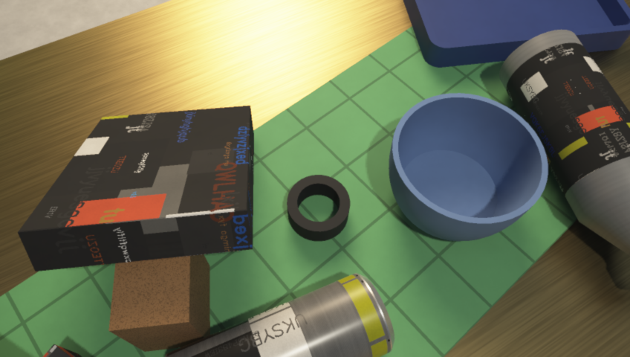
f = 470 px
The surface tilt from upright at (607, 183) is 43 deg.
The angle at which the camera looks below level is 60 deg.
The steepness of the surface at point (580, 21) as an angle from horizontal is 0 deg.
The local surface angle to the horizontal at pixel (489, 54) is 90 deg.
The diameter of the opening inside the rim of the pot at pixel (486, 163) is 99 millimeters.
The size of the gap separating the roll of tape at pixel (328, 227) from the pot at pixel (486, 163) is 32 millimeters.
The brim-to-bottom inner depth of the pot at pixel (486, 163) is 55 millimeters.
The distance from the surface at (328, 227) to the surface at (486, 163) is 146 millimeters.
